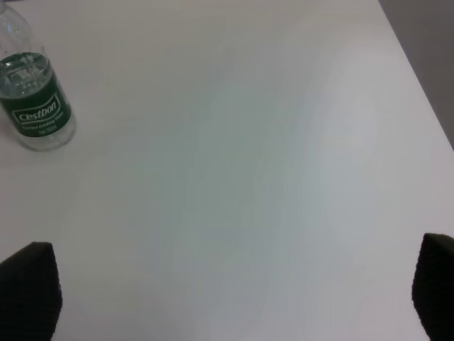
Question: What's the sideways correction so the jaws line up with the bottle near x=35, y=103?
A: right: 124 millimetres
B: left: 124 millimetres
Answer: B

Question: The bottle near x=35, y=103: still ahead of the fingertips after they advance 80 millimetres in the direction they face?
A: Yes
B: No
Answer: A

